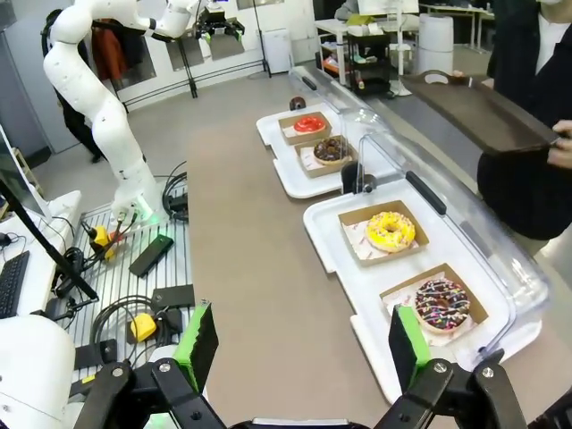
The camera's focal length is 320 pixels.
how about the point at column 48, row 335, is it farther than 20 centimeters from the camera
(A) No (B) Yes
(B) Yes
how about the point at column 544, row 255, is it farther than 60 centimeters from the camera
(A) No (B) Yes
(B) Yes
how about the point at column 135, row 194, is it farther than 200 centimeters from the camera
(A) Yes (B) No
(B) No
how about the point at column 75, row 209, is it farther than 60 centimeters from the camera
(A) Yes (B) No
(A) Yes
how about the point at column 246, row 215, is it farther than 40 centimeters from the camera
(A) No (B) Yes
(B) Yes
